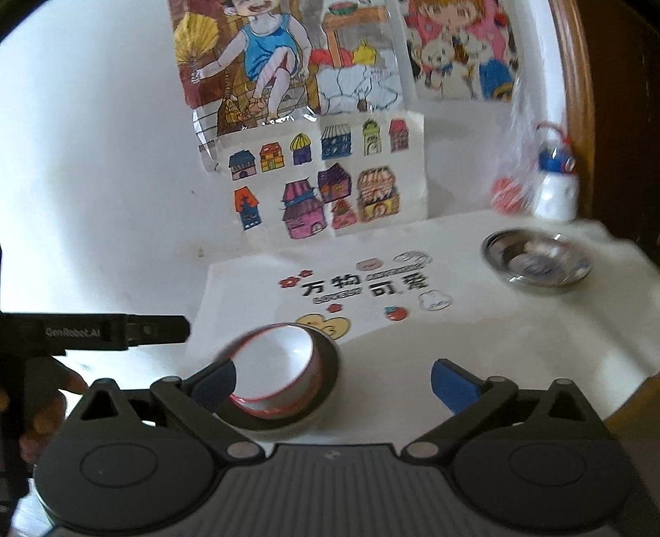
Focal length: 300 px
What is the depth separation between the point at x=256, y=91 and the point at x=306, y=200, the farther of the two? Roughly is fine. Tell me briefly.
By about 0.12 m.
hey which is further back, the point at x=83, y=324 or the point at x=215, y=325
Tell me briefly.
That would be the point at x=215, y=325.
which of the point at x=170, y=162 and the point at x=433, y=310 does the camera see from farther away
Tell me briefly.
The farther one is the point at x=170, y=162.
What's the depth to the point at x=121, y=203? Roughly is fine. Tell me briefly.
Depth: 0.49 m.
Find the distance between the point at x=121, y=203 and the point at x=256, y=91. Roughly is fine. Tell me briefly.
~0.35 m
